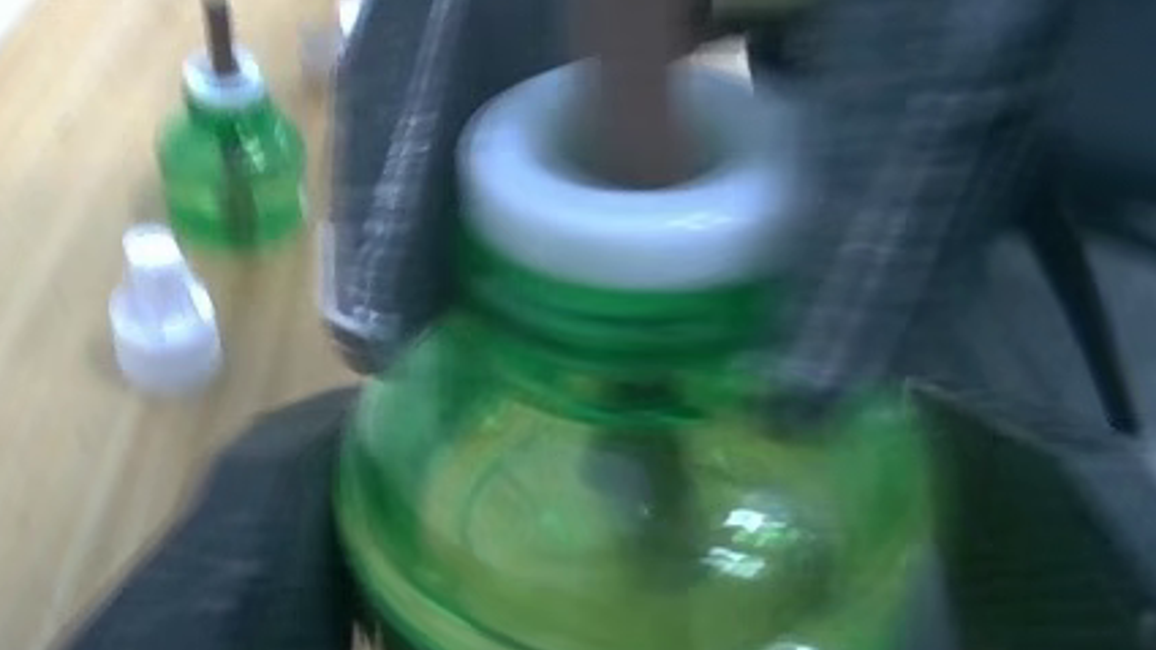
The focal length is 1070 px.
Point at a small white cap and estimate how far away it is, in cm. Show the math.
Location: (161, 316)
Edge pixels: (110, 315), (210, 302)
Apparent size = sqrt((210 - 110)**2 + (315 - 302)**2) = 101 px
Actual size ~ 2.9 cm
Depth = focal length * actual size / apparent size = 1070 * 2.9 / 101 = 30.7 cm
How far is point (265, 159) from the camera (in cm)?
35.4
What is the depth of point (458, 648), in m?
0.07
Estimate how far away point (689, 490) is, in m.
0.07
